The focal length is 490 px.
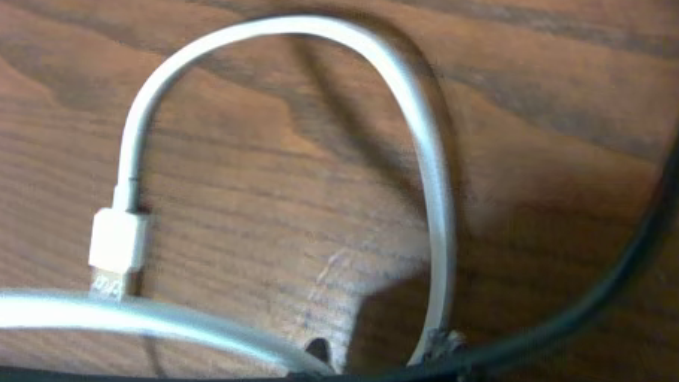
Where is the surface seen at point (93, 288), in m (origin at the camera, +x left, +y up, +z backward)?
(0.068, -0.027, -0.137)

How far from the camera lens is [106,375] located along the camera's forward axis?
12.8 centimetres

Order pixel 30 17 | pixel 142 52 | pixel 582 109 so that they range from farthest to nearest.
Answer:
pixel 30 17
pixel 142 52
pixel 582 109

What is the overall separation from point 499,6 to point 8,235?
15.4 centimetres

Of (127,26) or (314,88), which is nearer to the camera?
(314,88)

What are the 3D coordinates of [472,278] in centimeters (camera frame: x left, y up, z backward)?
(-2.6, -1.7, -9.4)

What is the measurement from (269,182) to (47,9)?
0.097 metres

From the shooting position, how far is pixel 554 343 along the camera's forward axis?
87 mm

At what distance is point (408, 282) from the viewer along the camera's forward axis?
3.92 inches

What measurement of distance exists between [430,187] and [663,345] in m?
0.051

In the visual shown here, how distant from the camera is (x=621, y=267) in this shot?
83 millimetres

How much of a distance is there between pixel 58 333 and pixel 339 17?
11.7cm

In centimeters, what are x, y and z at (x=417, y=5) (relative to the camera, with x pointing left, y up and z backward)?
(-1.7, 3.9, -10.3)

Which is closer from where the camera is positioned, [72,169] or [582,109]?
[582,109]

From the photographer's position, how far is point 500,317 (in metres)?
0.091

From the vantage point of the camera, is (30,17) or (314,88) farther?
(30,17)

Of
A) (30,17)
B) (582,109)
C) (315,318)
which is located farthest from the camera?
(30,17)

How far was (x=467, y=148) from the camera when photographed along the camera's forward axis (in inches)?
3.79

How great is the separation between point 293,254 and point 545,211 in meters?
0.055

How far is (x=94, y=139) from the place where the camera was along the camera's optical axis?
5.56 inches

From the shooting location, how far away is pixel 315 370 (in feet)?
0.266

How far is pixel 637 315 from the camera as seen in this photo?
0.266 ft

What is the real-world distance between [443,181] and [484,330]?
0.100ft
